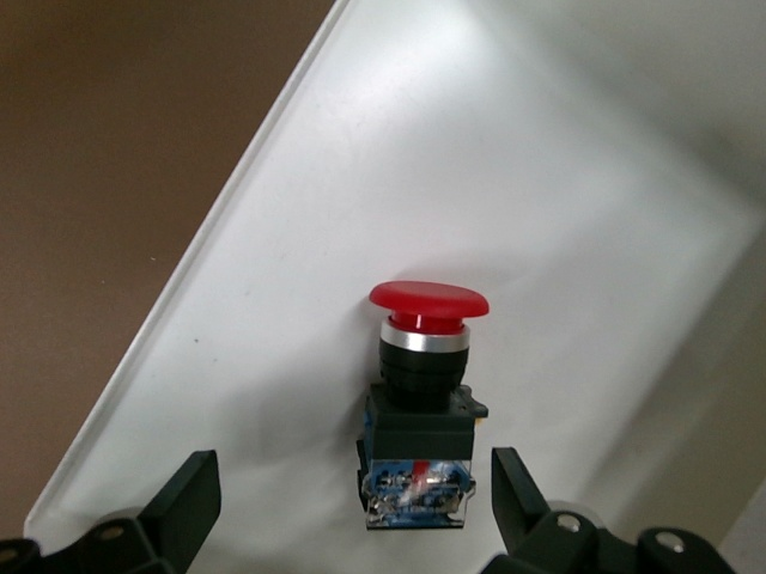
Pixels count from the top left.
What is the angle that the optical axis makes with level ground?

80 deg.

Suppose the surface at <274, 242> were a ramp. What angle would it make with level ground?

2 deg.

